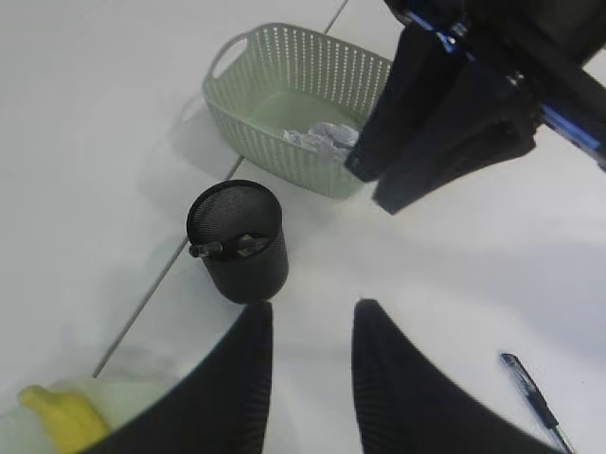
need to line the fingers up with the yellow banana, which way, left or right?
left
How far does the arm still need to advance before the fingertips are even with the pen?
22.7 centimetres
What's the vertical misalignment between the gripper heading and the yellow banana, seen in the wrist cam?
down by 21.3 centimetres
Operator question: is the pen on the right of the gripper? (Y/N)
Y
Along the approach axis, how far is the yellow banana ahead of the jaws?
17.8 centimetres
